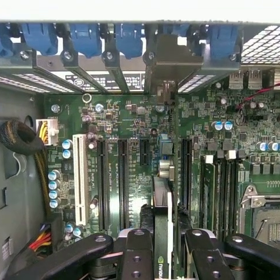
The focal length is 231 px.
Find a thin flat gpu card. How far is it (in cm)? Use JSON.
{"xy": [161, 222], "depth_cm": 13.4}
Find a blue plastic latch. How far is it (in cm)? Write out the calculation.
Position in the image: (86, 38)
Edge pixels: (72, 42), (99, 37)
Span in the image = sqrt((99 - 72)^2 + (42 - 37)^2) = 27 px
Real span ≈ 1.2 cm
Distance = focal length * real span / span in the image = 231 * 1.2 / 27 = 10.3 cm
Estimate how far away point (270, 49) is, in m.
0.149
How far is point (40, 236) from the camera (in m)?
0.196
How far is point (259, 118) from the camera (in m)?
0.215
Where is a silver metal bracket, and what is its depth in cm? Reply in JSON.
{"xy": [169, 61], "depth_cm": 11.3}
